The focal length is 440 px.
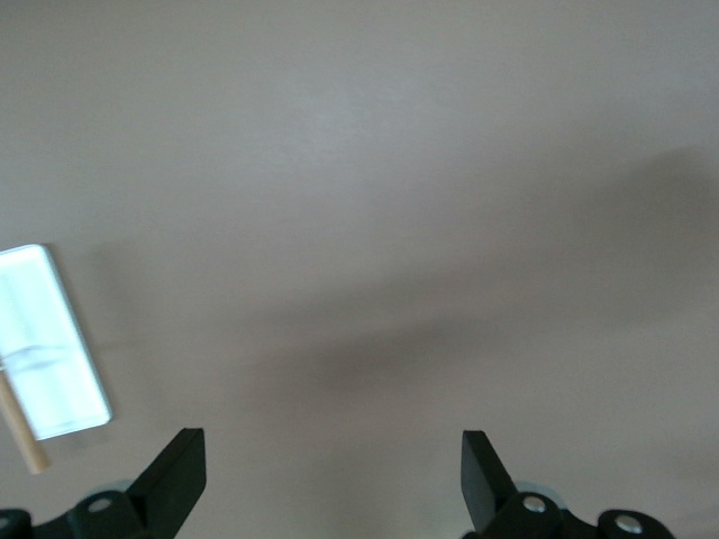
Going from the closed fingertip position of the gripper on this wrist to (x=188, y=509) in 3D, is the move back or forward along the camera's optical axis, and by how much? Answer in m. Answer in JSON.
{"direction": "back", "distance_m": 0.029}

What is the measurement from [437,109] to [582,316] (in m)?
0.29

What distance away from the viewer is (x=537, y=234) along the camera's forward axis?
1.595 feet

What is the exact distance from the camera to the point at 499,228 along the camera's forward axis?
1.585 ft

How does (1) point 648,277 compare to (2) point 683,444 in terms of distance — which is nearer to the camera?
(1) point 648,277

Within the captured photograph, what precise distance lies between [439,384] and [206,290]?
29.6cm

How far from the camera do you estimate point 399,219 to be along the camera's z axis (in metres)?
0.48

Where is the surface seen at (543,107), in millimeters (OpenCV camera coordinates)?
(189, -176, 454)

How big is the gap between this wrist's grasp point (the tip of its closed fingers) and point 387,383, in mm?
370

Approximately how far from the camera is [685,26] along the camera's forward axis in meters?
0.44

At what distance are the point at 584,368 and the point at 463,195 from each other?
0.26 metres

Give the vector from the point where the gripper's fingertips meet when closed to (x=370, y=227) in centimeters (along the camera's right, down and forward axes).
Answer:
(1.8, -11.4, 31.6)

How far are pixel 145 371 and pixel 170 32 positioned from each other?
374 millimetres

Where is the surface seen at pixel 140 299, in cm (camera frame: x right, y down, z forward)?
(-25.4, 2.8, 49.5)

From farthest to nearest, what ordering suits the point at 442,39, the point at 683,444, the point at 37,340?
the point at 683,444 > the point at 37,340 > the point at 442,39

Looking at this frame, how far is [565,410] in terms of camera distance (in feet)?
1.76

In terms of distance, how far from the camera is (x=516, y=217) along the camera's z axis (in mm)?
481

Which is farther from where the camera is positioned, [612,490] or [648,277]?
[612,490]

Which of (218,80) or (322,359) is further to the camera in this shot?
(322,359)

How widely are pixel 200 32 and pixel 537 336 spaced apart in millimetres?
494

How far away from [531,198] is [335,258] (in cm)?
22.6

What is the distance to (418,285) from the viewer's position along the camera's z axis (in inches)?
19.57

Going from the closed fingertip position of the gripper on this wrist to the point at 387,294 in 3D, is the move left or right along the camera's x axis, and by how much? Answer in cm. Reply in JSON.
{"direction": "right", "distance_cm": 3.8}

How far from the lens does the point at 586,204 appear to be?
47.9 cm

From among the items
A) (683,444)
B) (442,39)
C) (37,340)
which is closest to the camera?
(442,39)

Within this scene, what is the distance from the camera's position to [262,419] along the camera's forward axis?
53.4cm

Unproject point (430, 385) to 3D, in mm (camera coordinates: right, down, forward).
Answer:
(82, 135, 527)
